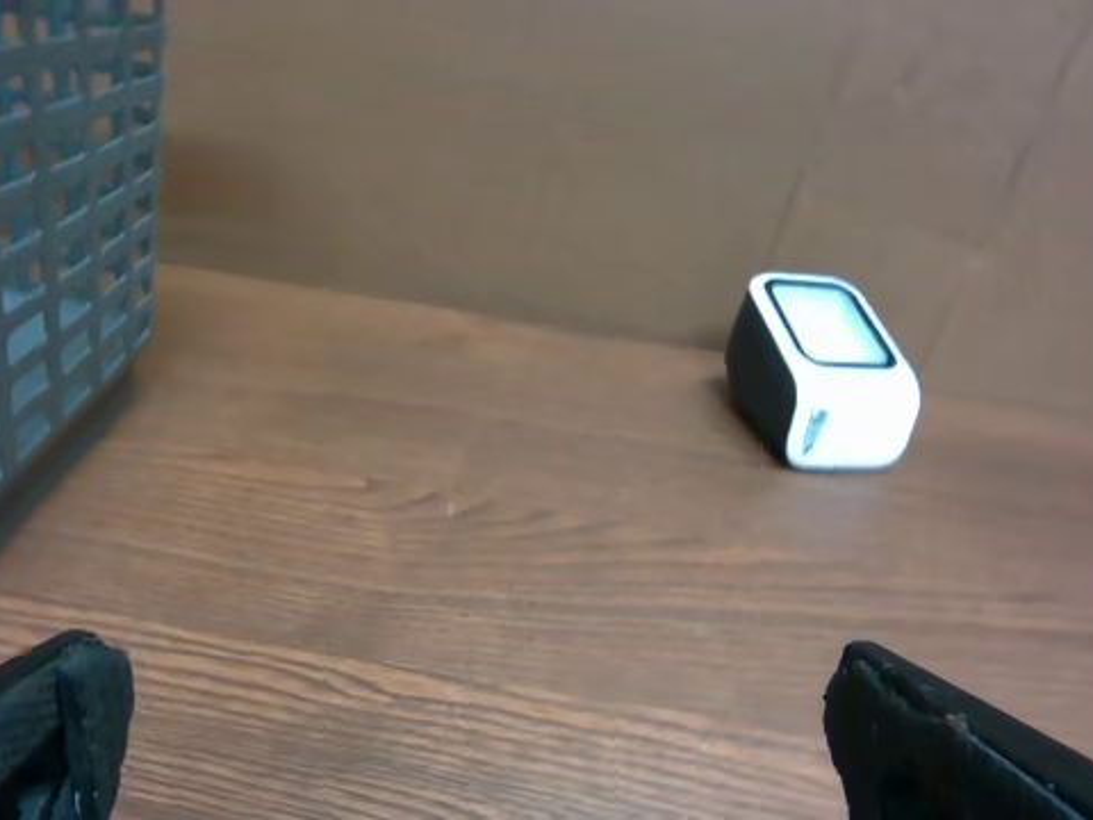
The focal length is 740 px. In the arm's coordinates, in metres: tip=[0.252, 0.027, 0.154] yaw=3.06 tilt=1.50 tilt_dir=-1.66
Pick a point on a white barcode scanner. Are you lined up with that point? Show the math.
White barcode scanner: at (820, 374)
Spot straight below the gripper: below the picture
Gap right in the picture: about 0.227 m
Gap up in the picture: about 0.338 m
Picture right, in the arm's axes = (cos(yaw), sin(yaw)) = (cos(3.06), sin(3.06)) = (-0.997, 0.082)
Picture up, in the arm's axes = (-sin(yaw), cos(yaw)) = (-0.082, -0.997)
Move = gap right * picture right + gap up * picture up = 0.227 * (-0.997, 0.082) + 0.338 * (-0.082, -0.997) = (-0.254, -0.318) m
Goal = tip + move = (0.252, 0.027) + (-0.254, -0.318) = (-0.002, -0.291) m
Distance to move = sqrt((-0.254)^2 + (-0.318)^2) = 0.407 m
Lined up (within 0.02 m)? 0.407 >= 0.02, so no
